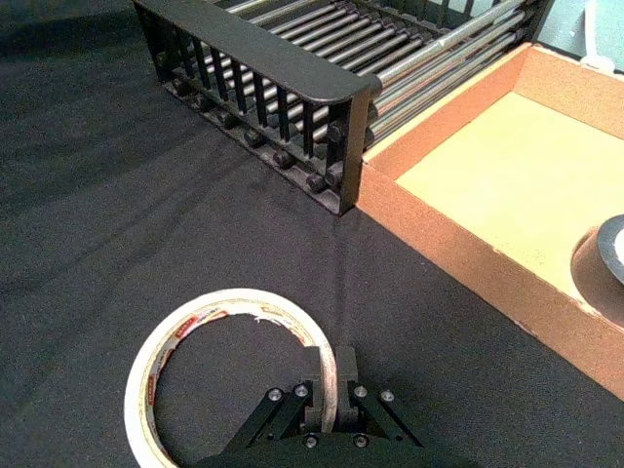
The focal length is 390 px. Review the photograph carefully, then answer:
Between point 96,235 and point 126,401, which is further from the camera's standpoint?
point 96,235

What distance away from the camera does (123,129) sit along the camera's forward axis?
0.298 metres

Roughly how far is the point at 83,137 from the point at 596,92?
1.269ft

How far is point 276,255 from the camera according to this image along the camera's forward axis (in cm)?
22.2

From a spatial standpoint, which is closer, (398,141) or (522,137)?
(398,141)

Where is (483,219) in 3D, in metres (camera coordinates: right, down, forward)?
(0.104, -0.012, 0.236)

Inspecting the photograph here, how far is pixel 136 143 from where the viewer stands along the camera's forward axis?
11.25 inches

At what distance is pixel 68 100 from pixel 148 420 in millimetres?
287

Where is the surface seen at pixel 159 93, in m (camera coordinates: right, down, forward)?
(-0.134, -0.127, 0.329)

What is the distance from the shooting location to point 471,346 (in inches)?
7.37

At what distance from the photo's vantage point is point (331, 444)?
0.118 metres

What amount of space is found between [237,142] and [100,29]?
0.258 m

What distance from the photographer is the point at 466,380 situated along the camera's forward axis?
177 mm

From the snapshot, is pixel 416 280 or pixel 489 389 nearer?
pixel 489 389

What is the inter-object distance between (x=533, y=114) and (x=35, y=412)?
37.3 centimetres

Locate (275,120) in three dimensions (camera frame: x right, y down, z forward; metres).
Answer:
(-0.028, -0.085, 0.274)

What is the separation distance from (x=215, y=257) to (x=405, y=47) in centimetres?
26.5

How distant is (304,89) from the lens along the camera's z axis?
171 mm

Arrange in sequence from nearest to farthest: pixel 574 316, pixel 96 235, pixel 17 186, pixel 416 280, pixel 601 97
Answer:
pixel 574 316
pixel 416 280
pixel 96 235
pixel 17 186
pixel 601 97

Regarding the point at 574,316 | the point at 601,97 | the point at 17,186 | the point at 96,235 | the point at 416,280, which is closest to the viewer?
the point at 574,316

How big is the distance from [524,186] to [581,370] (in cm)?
12.3

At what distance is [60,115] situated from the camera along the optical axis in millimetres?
310

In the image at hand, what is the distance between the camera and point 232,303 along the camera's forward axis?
0.195 m
